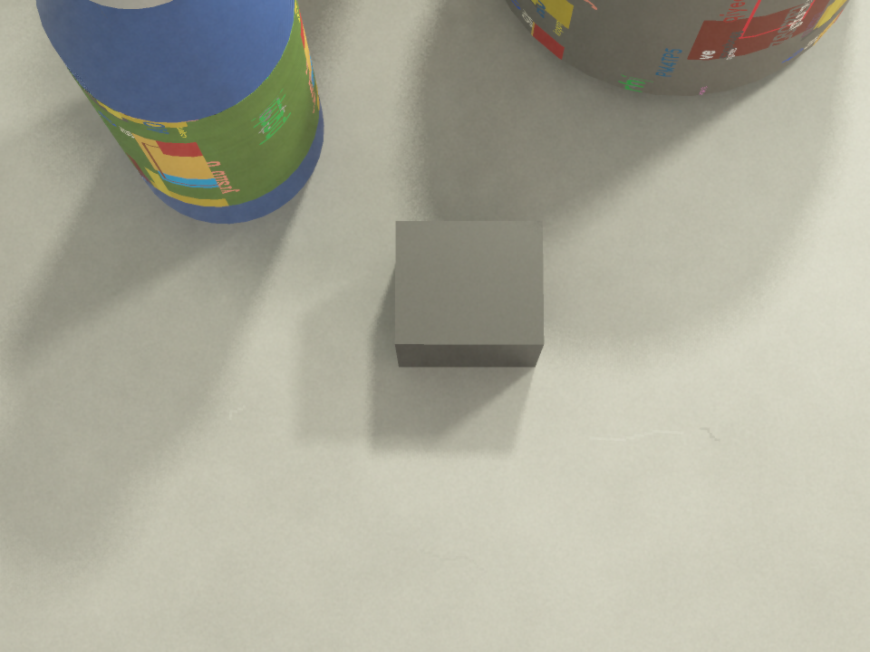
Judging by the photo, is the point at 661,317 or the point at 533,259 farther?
the point at 661,317

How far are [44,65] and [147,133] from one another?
8.1 centimetres

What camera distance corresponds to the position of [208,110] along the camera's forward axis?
10.64 inches

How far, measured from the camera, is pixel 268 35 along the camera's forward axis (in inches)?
10.32

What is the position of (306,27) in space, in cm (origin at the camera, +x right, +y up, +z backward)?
(-2.9, 6.7, -35.2)

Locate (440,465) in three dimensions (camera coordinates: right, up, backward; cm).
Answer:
(0.1, -3.0, -33.4)

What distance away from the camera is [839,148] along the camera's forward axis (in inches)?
13.62

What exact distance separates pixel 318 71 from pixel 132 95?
0.09 meters

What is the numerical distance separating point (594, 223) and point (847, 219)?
56 millimetres

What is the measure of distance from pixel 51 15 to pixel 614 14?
0.11 m

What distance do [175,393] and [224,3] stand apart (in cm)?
11.2

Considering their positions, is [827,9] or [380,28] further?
[380,28]

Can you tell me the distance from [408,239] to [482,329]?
0.02 metres

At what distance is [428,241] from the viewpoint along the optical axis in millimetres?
313

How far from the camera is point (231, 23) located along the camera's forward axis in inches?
9.95

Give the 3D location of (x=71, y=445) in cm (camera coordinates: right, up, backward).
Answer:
(-7.8, -2.6, -33.5)

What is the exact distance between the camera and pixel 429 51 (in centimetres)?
35.1

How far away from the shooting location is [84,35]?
0.25 meters

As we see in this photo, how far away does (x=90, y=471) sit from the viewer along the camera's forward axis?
1.094 feet

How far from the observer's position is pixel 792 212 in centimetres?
34.3
